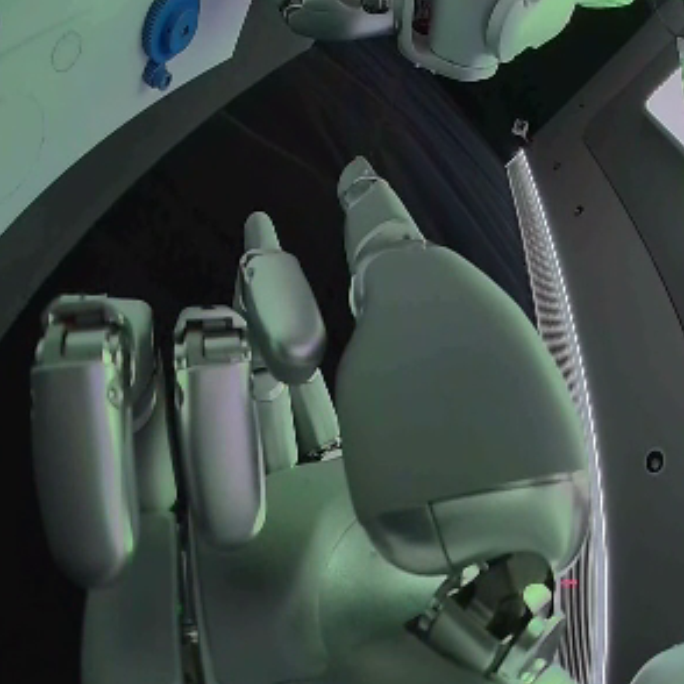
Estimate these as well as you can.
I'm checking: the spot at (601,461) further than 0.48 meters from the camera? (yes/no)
yes

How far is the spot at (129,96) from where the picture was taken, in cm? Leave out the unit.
20.8

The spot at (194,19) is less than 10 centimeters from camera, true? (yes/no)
no

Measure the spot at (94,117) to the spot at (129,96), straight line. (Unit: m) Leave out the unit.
0.043

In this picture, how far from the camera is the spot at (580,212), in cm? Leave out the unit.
158.0

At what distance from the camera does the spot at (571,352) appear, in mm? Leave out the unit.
1406

